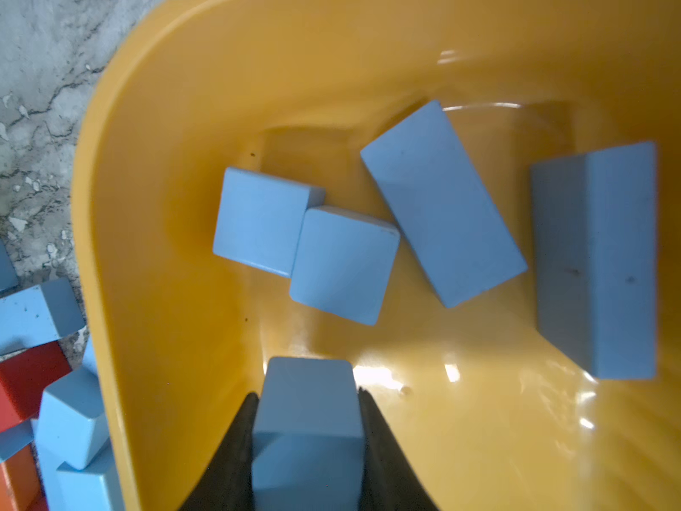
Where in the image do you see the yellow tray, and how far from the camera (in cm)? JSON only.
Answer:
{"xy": [175, 133], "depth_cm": 7.5}

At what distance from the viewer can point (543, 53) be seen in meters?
0.084

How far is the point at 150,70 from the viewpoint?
58mm

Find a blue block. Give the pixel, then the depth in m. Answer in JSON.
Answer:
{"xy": [307, 424], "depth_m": 0.073}

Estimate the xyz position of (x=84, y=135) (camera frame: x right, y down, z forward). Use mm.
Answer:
(-59, -26, 59)

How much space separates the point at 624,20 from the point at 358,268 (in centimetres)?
8.1

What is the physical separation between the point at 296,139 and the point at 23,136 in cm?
15.5

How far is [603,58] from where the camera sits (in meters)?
0.084

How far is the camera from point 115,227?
0.225 ft

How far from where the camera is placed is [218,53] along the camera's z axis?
0.206ft

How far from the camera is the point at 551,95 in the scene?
10.3 cm

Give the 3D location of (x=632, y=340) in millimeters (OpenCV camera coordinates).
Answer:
(79, 21, 88)

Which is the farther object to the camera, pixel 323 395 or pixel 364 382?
pixel 364 382

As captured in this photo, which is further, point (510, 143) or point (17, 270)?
point (17, 270)

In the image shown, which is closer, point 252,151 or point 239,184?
point 239,184

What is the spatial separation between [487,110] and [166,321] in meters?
0.129

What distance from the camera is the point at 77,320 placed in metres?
0.145

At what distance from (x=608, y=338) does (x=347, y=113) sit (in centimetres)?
10.3

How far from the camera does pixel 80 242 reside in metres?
0.064
